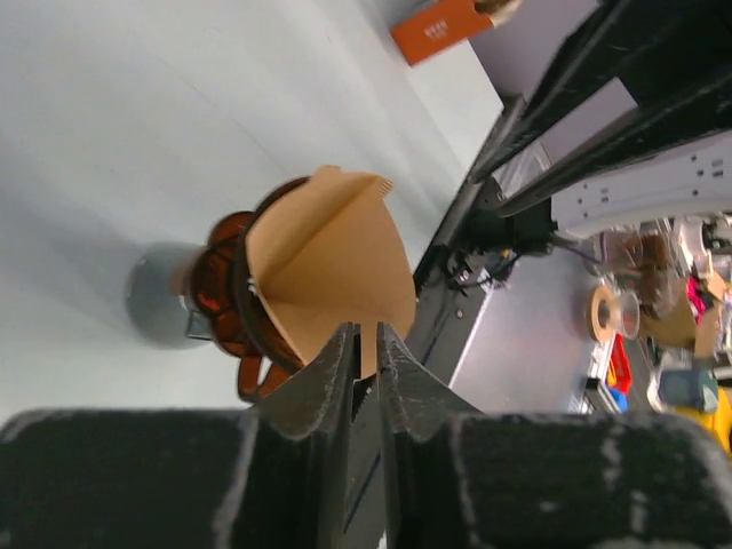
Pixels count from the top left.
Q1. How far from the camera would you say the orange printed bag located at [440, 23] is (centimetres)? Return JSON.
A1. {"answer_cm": 54.2}

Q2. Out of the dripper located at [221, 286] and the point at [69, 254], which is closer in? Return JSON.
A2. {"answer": "dripper located at [221, 286]"}

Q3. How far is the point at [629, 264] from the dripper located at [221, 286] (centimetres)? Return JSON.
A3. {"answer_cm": 92.2}

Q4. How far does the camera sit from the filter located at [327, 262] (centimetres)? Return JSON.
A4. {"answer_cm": 26.6}

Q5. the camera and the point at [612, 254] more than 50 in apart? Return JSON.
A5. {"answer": false}

